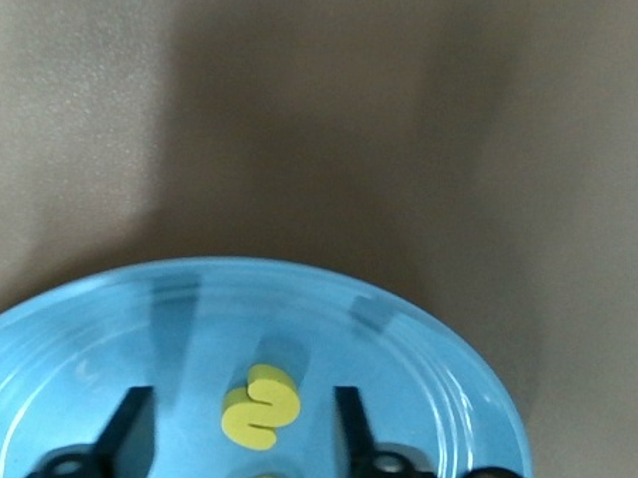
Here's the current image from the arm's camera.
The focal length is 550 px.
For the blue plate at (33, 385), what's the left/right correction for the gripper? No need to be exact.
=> 6 centimetres to the left
